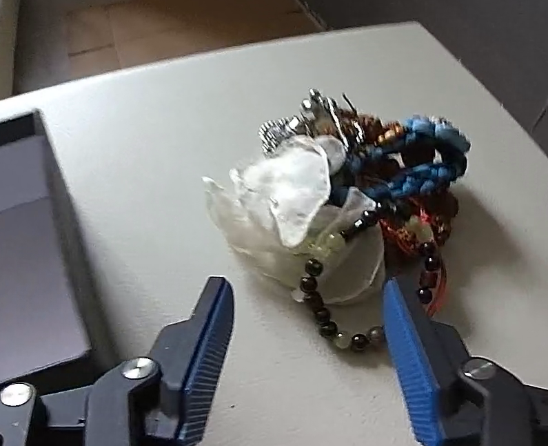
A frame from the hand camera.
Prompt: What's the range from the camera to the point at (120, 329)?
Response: The camera is 0.174 metres from the point at (120, 329).

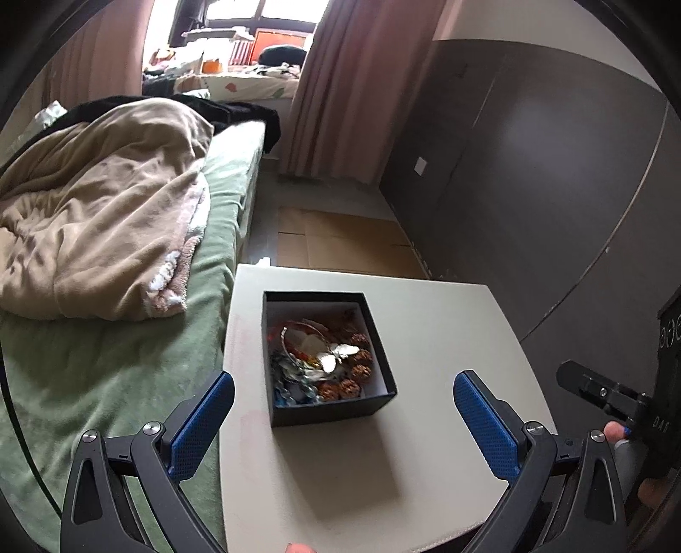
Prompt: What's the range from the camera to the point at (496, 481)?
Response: The camera is 0.206 metres from the point at (496, 481).

